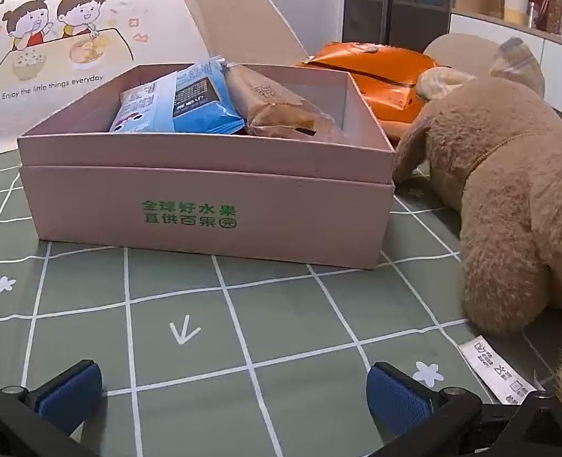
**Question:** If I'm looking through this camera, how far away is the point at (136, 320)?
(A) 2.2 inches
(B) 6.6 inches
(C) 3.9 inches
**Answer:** B

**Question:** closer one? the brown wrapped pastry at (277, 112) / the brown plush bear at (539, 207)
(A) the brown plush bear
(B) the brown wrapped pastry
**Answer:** A

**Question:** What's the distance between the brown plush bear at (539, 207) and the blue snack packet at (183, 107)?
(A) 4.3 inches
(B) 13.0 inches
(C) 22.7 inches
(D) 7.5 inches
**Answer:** D

